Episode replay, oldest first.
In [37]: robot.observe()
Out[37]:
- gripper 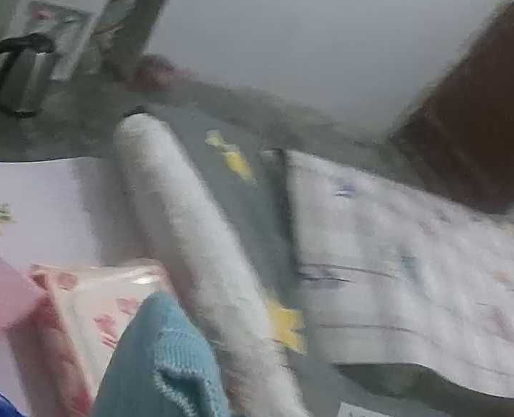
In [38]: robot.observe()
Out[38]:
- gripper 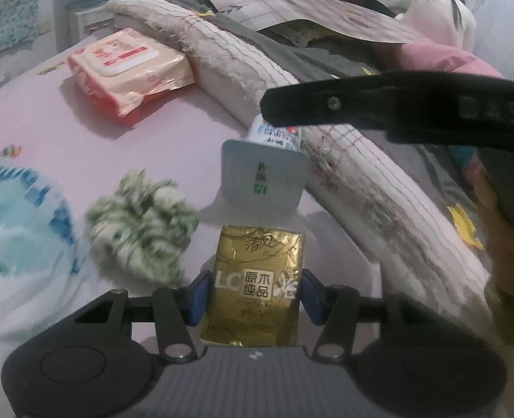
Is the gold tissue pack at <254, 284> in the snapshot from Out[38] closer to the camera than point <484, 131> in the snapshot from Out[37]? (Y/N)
Y
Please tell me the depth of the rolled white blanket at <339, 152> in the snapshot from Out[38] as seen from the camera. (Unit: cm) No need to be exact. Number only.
22
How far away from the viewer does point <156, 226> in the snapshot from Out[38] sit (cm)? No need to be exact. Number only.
17
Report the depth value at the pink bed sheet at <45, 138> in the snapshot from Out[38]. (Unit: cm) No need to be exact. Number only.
22
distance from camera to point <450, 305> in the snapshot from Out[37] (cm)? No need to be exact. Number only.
65
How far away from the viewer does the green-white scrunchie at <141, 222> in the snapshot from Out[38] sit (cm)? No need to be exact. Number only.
17
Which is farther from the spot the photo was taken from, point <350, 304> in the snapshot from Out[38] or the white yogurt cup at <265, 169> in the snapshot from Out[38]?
white yogurt cup at <265, 169> in the snapshot from Out[38]
